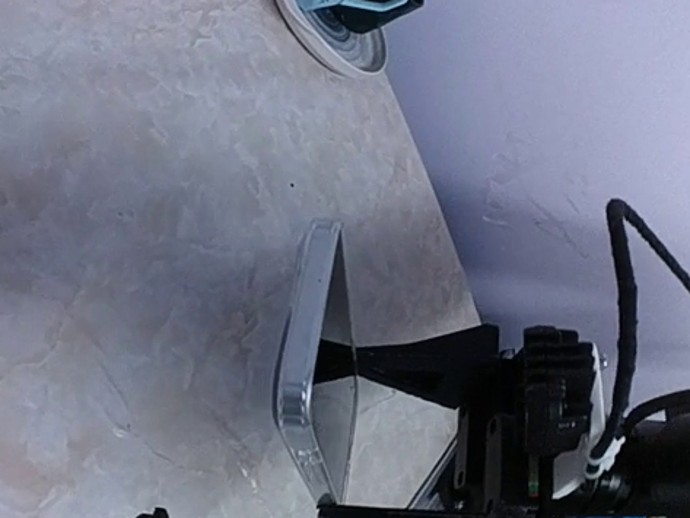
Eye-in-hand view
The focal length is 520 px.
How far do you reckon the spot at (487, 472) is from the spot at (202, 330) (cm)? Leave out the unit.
18.7

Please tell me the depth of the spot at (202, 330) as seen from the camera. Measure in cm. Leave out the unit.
30.8

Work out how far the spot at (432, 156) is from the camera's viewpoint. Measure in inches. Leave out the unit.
28.2

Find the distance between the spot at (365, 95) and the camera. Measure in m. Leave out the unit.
0.569

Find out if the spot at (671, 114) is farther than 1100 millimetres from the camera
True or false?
False.

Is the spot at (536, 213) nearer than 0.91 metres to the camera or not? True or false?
True.

